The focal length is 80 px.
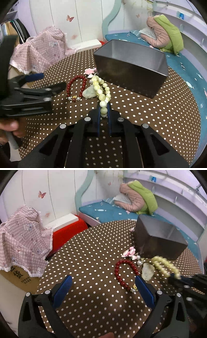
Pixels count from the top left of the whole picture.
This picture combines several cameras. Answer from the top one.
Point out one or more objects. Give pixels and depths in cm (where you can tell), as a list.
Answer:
- dark metal box (129, 72): 13.3 cm
- pale jade pendant (88, 93): 15.7 cm
- bead bracelet (102, 89)
- dotted brown tablecloth (129, 109): 13.9 cm

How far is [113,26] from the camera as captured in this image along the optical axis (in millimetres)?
1126

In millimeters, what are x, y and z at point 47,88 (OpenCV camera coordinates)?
(-85, 6, 101)

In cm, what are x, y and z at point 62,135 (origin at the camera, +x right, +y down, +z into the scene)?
(-3.4, 4.4, 5.1)

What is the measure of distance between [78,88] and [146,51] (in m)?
0.190

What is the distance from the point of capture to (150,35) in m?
0.868

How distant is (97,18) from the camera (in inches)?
38.16

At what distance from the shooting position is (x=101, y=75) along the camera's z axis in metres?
0.181

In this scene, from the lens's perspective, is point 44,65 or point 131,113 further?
point 44,65

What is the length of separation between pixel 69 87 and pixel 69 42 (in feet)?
4.320

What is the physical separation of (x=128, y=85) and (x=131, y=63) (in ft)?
0.179

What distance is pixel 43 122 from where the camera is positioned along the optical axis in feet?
0.419

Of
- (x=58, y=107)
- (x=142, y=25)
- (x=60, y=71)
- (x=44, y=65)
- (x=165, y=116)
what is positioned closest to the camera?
(x=165, y=116)

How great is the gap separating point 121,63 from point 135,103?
3.23 inches

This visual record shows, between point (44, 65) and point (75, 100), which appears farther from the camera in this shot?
point (44, 65)

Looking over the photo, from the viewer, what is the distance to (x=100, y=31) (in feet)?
3.830

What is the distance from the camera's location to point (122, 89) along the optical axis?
16.9 centimetres

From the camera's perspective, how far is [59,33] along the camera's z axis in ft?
2.536
